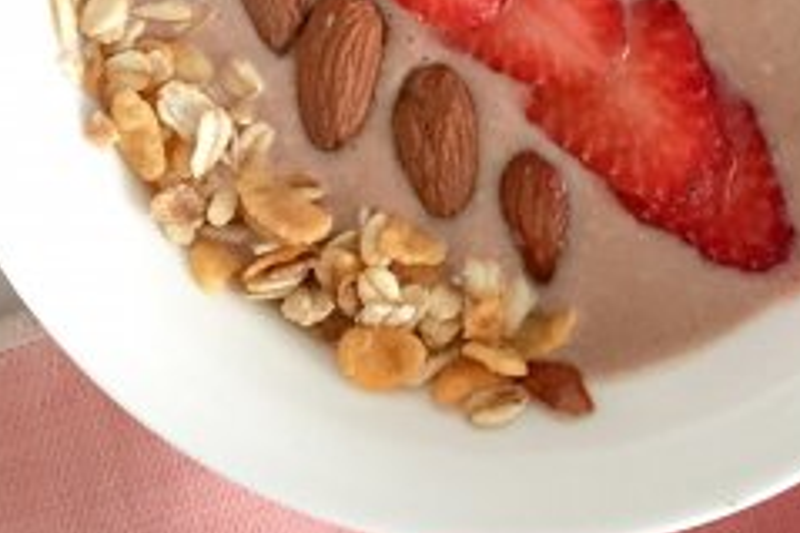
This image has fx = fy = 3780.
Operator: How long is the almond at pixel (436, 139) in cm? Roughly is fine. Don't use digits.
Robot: Two centimetres.
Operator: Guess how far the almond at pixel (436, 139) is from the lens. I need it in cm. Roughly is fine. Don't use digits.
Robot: Fifty-five centimetres.
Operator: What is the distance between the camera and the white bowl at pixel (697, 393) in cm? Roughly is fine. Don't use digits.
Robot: Fifty-five centimetres.
